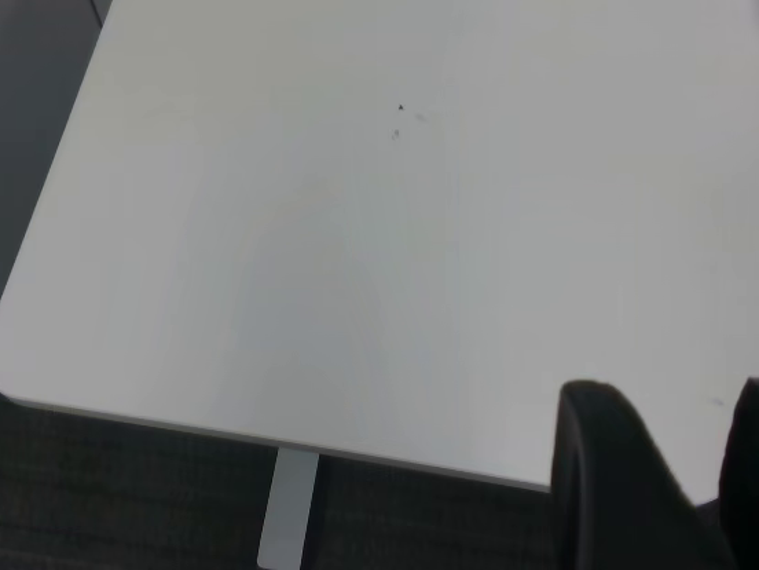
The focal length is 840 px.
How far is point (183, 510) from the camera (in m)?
1.152
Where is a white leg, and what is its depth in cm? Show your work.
Pixel: (283, 532)
Edge pixels: (267, 507), (308, 514)
Span in the image = √((308 − 267)² + (514 − 507)²) = 42 px
True span ≈ 5.5 cm
Distance from the camera = focal length × true span / span in the image = 840 × 5.5 / 42 = 110.0 cm
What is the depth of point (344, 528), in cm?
112.6
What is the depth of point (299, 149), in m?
0.563
